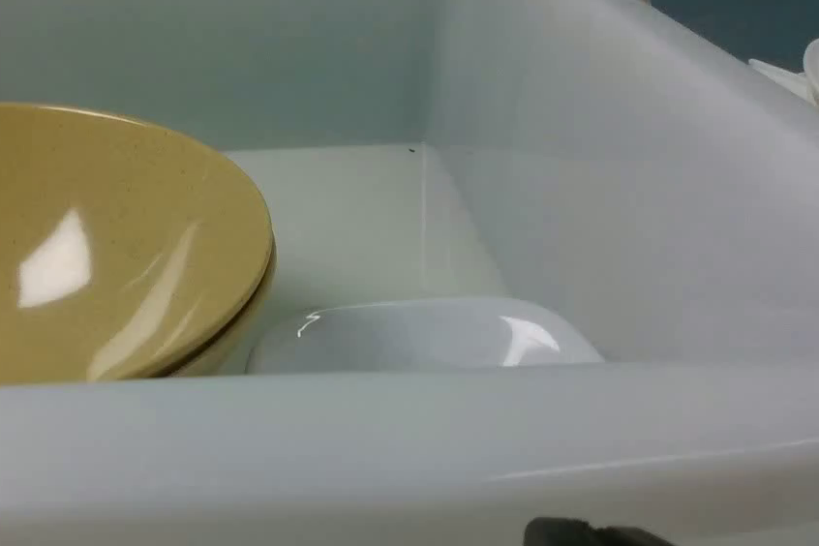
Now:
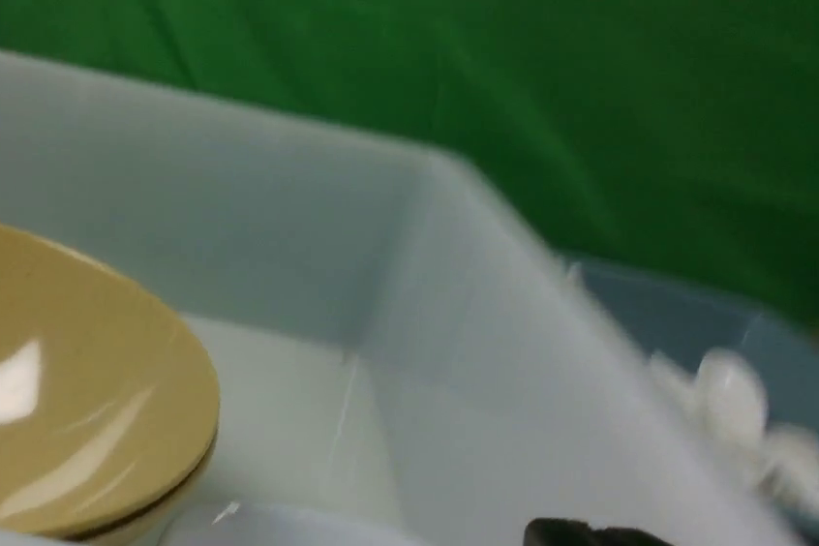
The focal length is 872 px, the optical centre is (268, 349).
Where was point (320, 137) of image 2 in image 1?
out of view
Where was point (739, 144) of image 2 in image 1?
out of view
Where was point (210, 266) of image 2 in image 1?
[250, 91]
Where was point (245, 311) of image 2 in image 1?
[298, 129]
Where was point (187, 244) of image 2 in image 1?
[220, 74]
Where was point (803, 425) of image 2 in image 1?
out of view
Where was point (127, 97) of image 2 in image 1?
out of view
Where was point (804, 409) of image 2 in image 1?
out of view
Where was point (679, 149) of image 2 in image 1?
out of view
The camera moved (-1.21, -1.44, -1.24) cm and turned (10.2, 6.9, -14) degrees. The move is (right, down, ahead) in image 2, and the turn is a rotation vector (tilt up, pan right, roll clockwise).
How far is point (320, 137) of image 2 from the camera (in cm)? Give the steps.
Match in image 1: out of view, so can't triangulate
Depth by eye: about 55.1 cm
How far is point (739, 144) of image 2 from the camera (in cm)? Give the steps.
Match in image 1: out of view, so can't triangulate
Depth by eye: about 58.8 cm
